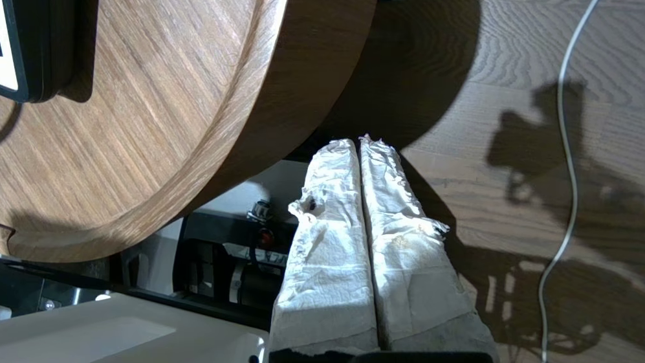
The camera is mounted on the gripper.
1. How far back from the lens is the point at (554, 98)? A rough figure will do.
That's 66 cm.
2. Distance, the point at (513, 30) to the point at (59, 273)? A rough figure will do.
About 71 cm apart.
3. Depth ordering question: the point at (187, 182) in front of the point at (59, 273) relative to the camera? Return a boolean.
True
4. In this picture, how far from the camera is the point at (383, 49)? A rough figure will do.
It's about 72 cm away.
